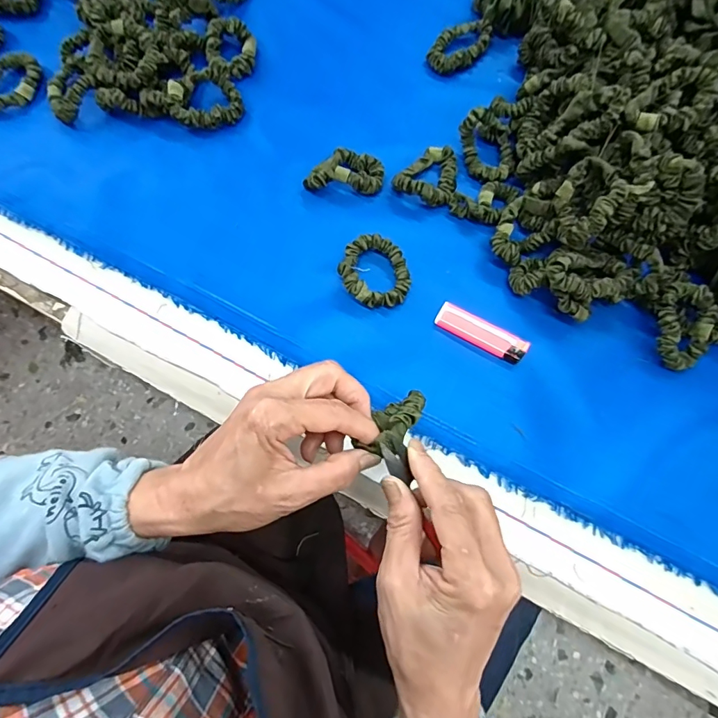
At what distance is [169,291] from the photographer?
0.40 meters

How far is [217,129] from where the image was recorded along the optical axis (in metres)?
0.47

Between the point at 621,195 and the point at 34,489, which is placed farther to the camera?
the point at 621,195

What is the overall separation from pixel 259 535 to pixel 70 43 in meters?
0.57

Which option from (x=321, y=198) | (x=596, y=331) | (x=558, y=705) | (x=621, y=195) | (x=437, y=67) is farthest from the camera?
(x=558, y=705)

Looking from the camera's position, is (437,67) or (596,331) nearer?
(596,331)

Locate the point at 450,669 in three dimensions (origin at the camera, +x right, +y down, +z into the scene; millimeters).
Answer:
(47, 160, 233)

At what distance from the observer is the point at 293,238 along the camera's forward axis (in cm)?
43.2

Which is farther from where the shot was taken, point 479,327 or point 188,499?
point 479,327

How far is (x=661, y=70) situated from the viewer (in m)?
0.41

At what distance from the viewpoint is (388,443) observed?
0.28m

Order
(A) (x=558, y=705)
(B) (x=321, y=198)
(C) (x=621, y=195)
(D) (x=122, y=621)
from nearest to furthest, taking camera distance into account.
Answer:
(D) (x=122, y=621), (C) (x=621, y=195), (B) (x=321, y=198), (A) (x=558, y=705)

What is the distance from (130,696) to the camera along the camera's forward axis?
0.20 meters

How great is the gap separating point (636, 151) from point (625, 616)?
347 mm

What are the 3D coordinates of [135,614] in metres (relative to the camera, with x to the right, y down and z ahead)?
(-0.105, 0.121, 0.214)

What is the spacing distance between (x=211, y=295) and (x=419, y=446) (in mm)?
245

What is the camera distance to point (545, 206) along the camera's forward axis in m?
0.41

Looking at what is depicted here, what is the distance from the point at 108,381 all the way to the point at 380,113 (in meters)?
1.01

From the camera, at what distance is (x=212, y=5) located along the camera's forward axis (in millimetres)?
492

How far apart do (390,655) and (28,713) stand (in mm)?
161

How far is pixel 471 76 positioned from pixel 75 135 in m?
0.43

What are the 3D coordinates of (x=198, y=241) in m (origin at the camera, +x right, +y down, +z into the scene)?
(-0.153, -0.112, 0.432)

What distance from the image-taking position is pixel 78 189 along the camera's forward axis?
44.5 centimetres
